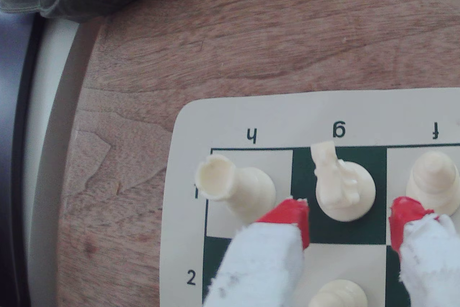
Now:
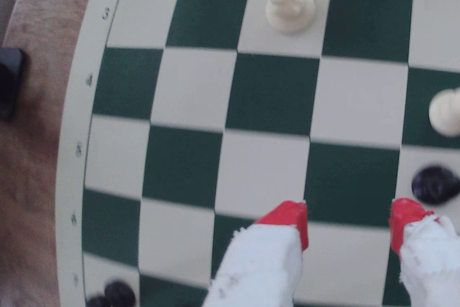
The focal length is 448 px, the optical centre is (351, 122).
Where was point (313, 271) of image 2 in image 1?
out of view
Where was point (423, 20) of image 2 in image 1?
out of view
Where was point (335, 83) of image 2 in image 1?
out of view
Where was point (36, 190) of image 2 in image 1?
out of view
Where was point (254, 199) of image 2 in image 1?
out of view
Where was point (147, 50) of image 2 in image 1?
out of view
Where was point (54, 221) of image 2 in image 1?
out of view
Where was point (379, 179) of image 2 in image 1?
out of view
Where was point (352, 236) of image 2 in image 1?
out of view
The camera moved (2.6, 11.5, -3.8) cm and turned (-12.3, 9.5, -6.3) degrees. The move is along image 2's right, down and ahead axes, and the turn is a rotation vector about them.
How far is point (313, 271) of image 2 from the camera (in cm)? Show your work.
In image 1: out of view, so can't triangulate
Depth ≈ 17.6 cm
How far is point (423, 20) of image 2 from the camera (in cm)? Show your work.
In image 1: out of view, so can't triangulate
Depth ≈ 19.2 cm
